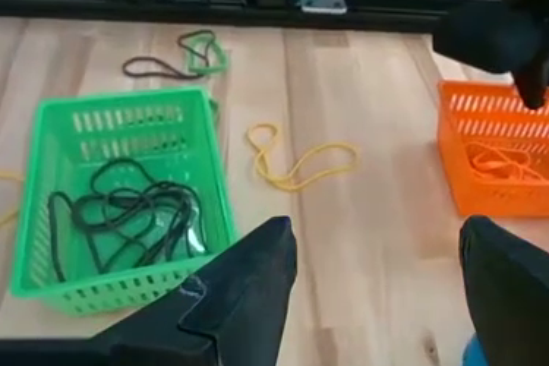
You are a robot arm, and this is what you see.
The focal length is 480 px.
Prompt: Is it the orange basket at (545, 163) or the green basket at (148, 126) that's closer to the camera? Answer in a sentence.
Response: The nearer one is the green basket.

